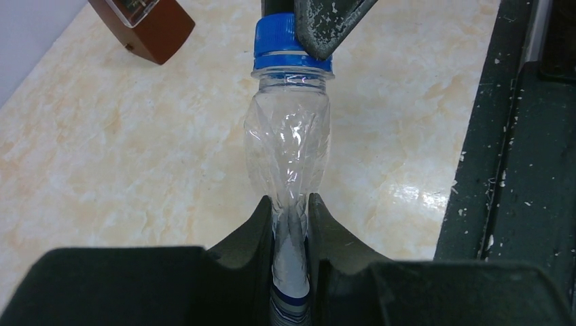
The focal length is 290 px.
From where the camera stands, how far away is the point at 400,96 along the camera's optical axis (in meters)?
0.34

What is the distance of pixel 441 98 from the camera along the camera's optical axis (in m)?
0.33

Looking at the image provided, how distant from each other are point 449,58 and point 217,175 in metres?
0.31

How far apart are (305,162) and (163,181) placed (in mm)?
303

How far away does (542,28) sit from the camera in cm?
33.1

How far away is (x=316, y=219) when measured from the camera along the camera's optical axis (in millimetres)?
110

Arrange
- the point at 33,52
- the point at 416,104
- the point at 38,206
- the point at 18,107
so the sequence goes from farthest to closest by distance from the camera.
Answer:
the point at 33,52, the point at 18,107, the point at 38,206, the point at 416,104

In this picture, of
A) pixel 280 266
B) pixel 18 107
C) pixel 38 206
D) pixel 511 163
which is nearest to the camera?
pixel 280 266

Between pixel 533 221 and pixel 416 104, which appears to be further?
pixel 416 104

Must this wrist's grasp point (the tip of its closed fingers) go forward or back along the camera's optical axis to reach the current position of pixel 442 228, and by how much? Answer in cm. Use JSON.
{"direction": "forward", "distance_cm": 13.1}

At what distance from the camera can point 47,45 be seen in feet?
1.77

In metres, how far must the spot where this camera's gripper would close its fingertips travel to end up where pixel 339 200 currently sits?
0.17

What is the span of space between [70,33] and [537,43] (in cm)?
73.6

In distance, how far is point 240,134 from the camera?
37.0cm

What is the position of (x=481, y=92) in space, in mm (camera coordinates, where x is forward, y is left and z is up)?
(332, -215, 80)

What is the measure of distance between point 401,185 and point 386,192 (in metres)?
0.02

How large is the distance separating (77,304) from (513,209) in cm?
32.9

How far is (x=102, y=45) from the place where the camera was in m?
0.51

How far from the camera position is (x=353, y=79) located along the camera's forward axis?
36.5cm

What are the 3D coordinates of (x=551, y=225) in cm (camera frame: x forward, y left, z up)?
(25.5, -22.8, -5.4)

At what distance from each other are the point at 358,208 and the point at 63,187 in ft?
1.31

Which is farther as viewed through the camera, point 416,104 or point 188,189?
point 188,189

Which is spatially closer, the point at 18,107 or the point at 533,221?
the point at 533,221

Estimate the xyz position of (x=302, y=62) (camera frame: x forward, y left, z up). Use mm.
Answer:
(104, -3, 36)

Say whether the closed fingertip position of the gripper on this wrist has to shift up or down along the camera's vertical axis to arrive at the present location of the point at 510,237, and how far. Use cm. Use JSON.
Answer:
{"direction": "down", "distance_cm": 4.7}

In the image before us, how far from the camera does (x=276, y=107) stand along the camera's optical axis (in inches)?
4.45

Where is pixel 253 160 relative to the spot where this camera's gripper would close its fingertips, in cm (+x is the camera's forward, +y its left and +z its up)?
(-2.3, 1.7, 2.0)
